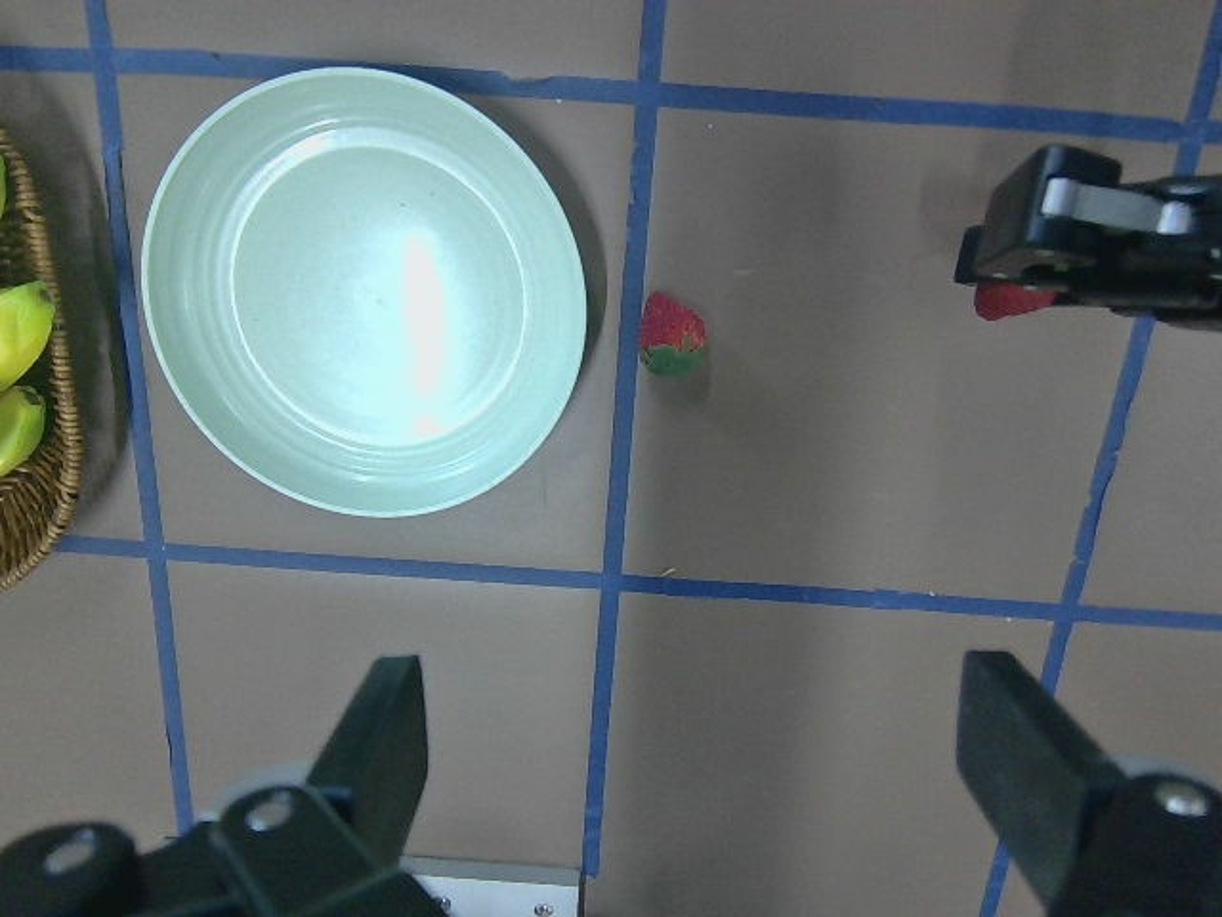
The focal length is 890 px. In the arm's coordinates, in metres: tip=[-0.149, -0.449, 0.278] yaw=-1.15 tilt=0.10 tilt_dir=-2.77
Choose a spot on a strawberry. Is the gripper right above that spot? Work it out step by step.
Strawberry: at (673, 329)
Going straight down, the gripper lands at: (667, 370)
Error right in the picture ≈ 0.003 m
Error up in the picture ≈ 0.017 m
Picture right, in the arm's axes = (cos(yaw), sin(yaw)) = (cos(-1.15), sin(-1.15)) = (0.408, -0.913)
Picture up, in the arm's axes = (-sin(yaw), cos(yaw)) = (0.913, 0.408)
Move = error right × picture right + error up × picture up = 0.003 × (0.408, -0.913) + 0.017 × (0.913, 0.408) = (0.017, 0.004) m
Goal = tip + move = (-0.149, -0.449) + (0.017, 0.004) = (-0.132, -0.445) m
Length of the move = √(0.017² + 0.004²) = 0.017 m
Lined up (within 0.02 m)? 0.017 < 0.02, so yes
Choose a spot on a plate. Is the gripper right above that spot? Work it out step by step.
Plate: at (363, 285)
Going straight down, the gripper lands at: (667, 370)
Error right in the picture ≈ -0.138 m
Error up in the picture ≈ 0.037 m
Picture right, in the arm's axes = (cos(yaw), sin(yaw)) = (cos(-1.15), sin(-1.15)) = (0.408, -0.913)
Picture up, in the arm's axes = (-sin(yaw), cos(yaw)) = (0.913, 0.408)
Move = error right × picture right + error up × picture up = -0.138 × (0.408, -0.913) + 0.037 × (0.913, 0.408) = (-0.023, 0.141) m
Goal = tip + move = (-0.149, -0.449) + (-0.023, 0.141) = (-0.172, -0.308) m
Length of the move = √((-0.023)² + 0.141²) = 0.143 m
Lined up (within 0.02 m)? 0.143 ≥ 0.02, so no
